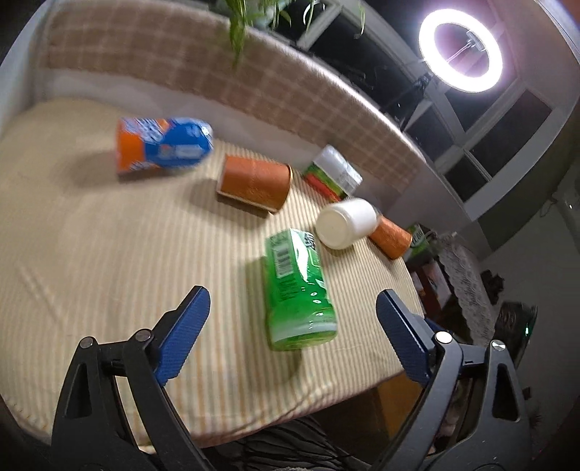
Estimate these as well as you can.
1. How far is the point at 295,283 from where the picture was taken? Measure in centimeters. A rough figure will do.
21 cm, roughly.
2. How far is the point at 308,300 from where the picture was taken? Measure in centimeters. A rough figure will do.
20 cm, roughly.
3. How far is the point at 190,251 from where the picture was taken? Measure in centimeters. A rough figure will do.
22 cm, roughly.
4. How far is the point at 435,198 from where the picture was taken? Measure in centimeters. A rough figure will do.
71 cm, roughly.
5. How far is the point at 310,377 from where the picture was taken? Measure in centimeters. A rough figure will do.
21 cm, roughly.
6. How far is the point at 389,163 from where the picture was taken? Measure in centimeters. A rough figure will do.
52 cm, roughly.
